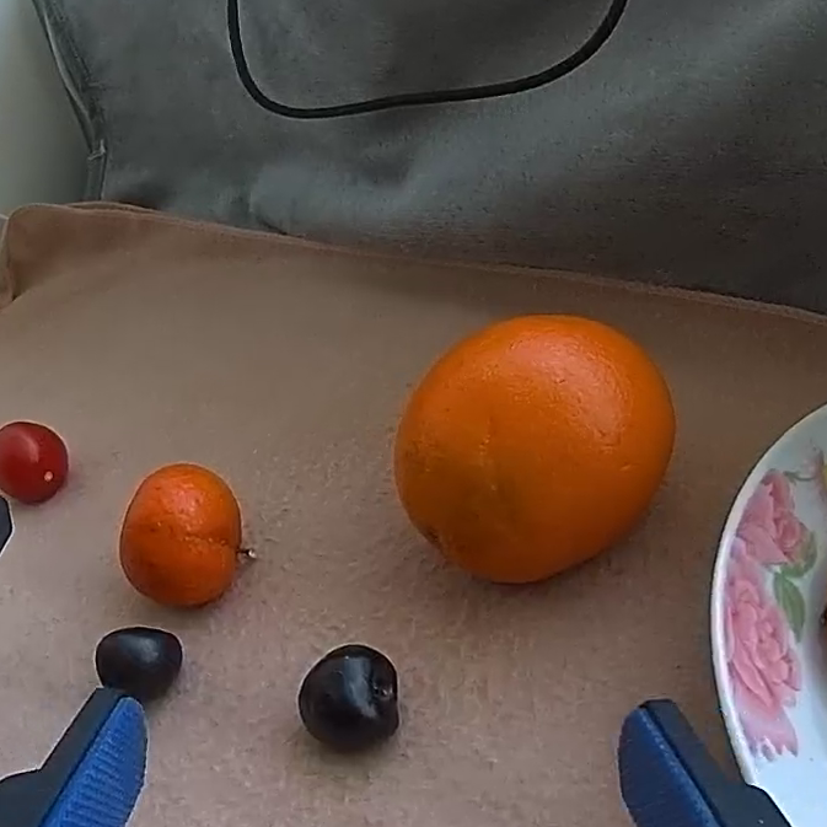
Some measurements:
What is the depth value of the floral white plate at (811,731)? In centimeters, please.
I'd say 13.2 centimeters.
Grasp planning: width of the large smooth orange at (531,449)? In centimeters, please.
roughly 7.1 centimeters
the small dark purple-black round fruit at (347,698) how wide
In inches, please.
Approximately 0.9 inches.
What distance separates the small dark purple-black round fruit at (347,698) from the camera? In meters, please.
Close to 0.167 meters.
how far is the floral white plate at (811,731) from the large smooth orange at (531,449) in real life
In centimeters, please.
Roughly 8.7 centimeters.
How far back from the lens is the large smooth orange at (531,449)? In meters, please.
Approximately 0.165 meters.
